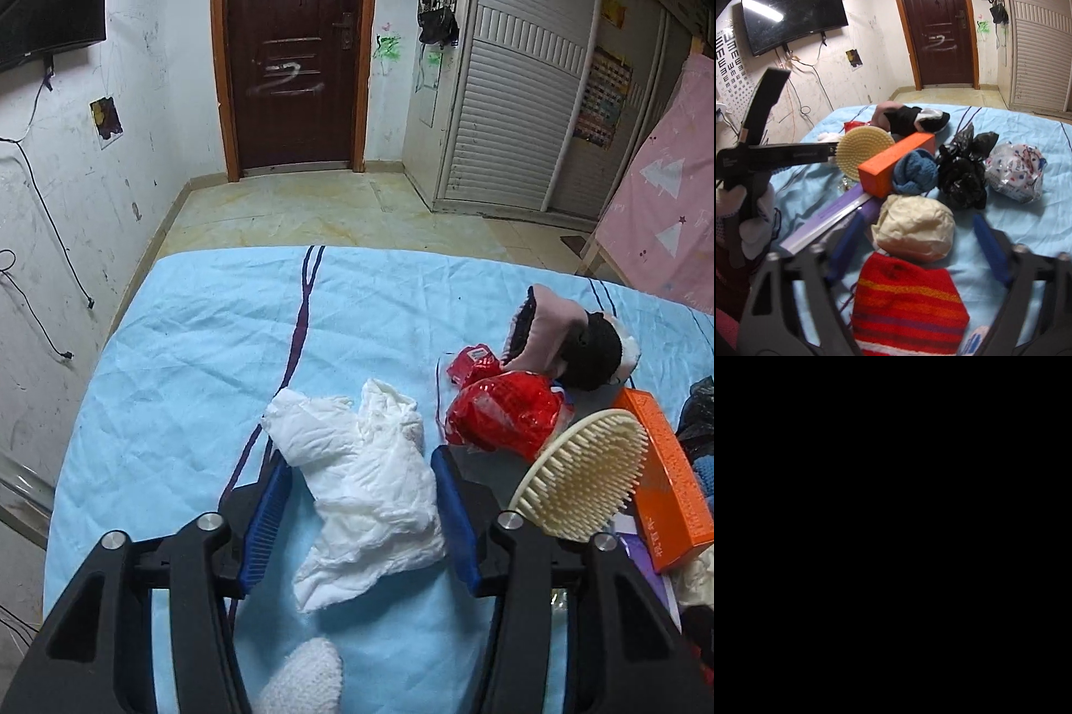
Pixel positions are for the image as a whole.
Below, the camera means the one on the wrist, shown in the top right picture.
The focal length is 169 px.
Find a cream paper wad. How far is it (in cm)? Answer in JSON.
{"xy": [914, 229], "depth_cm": 10.1}
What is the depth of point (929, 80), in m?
2.172
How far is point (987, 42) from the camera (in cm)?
149.5
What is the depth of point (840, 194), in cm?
17.5
